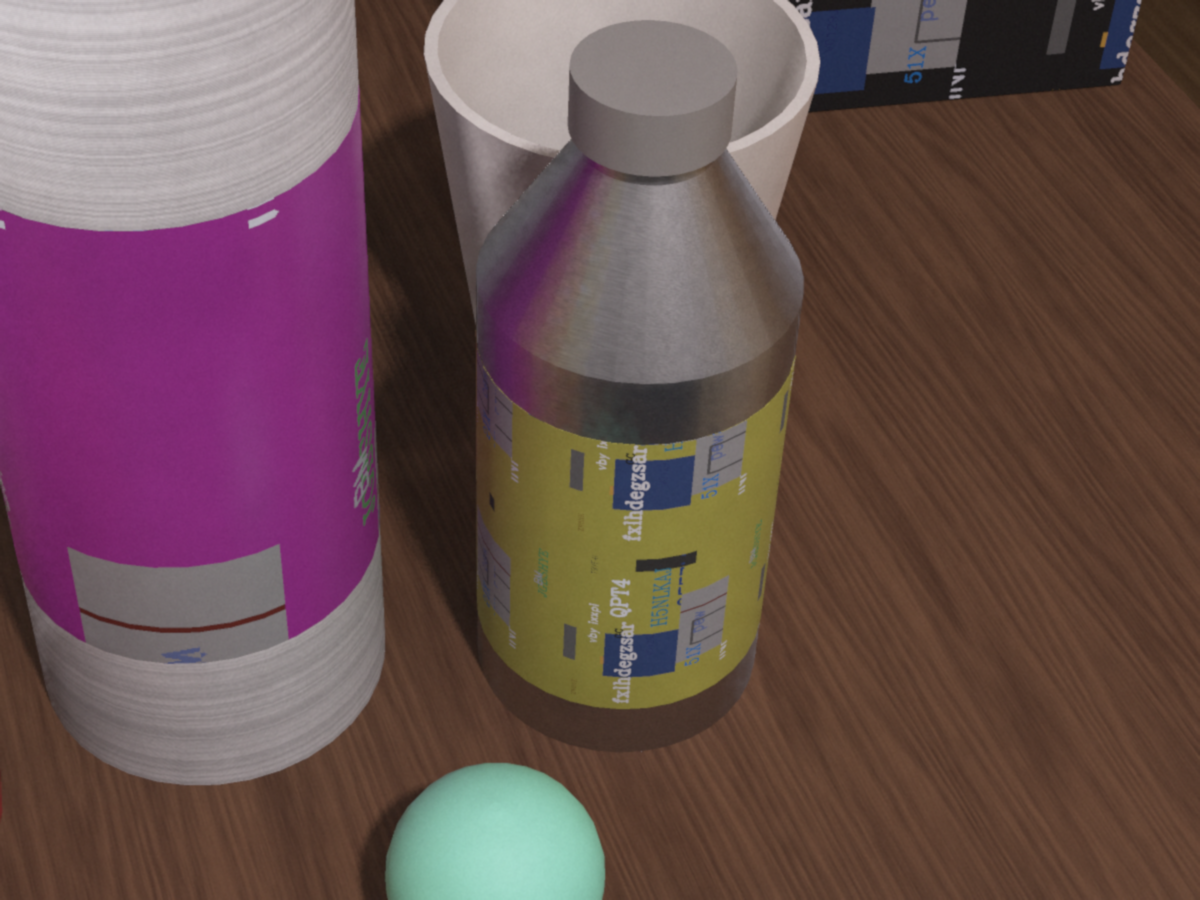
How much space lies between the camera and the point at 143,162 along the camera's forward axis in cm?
34.8

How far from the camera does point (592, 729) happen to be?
0.467 m

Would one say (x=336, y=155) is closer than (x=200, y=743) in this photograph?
Yes

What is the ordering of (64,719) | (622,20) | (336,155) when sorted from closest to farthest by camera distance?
(336,155) → (64,719) → (622,20)

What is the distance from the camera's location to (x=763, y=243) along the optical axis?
15.95 inches

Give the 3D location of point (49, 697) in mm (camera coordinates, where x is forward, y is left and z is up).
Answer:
(476, 121, -54)

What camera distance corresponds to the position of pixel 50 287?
0.368m

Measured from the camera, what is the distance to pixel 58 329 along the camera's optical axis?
0.375 meters

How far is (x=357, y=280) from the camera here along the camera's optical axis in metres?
0.403

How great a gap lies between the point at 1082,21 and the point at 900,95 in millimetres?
57

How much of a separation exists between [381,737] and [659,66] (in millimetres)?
168

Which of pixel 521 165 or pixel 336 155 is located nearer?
pixel 336 155

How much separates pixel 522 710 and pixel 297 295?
0.425ft

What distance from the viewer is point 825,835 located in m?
0.458

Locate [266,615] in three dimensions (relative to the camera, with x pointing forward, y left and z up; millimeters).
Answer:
(431, 66, -33)

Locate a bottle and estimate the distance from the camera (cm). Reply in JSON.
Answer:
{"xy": [631, 405], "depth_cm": 40.0}

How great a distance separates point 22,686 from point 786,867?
0.172 meters

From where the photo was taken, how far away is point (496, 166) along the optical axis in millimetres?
477
